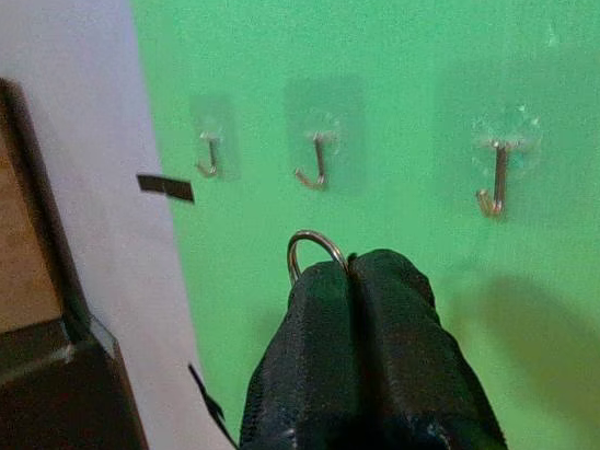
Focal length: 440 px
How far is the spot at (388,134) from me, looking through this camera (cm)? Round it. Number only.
17
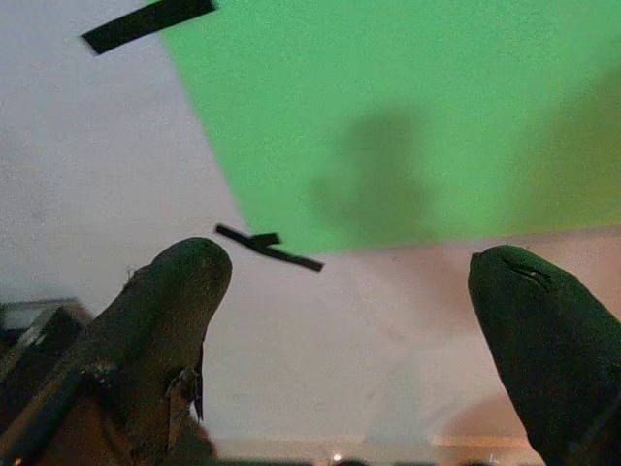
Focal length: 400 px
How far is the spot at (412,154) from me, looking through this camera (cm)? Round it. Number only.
31
